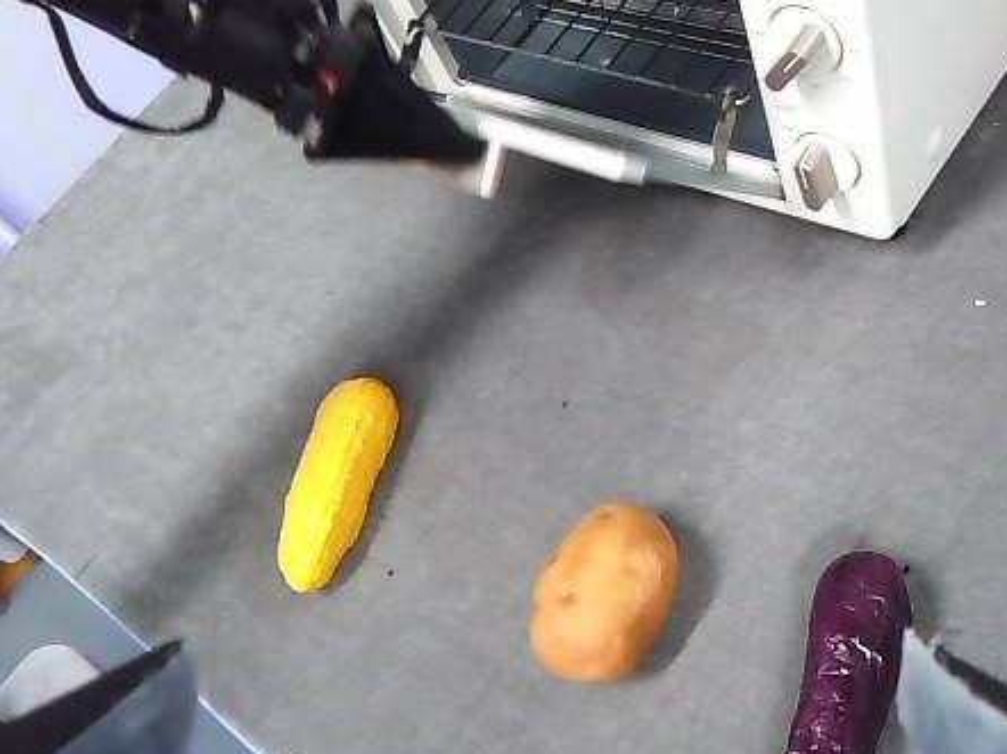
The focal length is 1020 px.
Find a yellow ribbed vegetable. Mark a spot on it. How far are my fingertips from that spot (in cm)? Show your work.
Where the fingertips would meet: at (561, 667), depth ≈ 13.4 cm
Yellow ribbed vegetable: at (354, 427), depth ≈ 59.6 cm
Forward = object depth - fingertip depth = 59.6 - 13.4 = 46.2 cm
Right of the fingertips ≈ -12.1 cm
Down from the fingertips ≈ -5.0 cm
Total distance = √(forward² + right² + down²) = √(46.2² + (-12.1)² + (-5.0)²) = 48.0 cm
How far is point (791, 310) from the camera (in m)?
0.576
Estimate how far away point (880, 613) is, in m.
0.444
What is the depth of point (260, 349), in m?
0.706
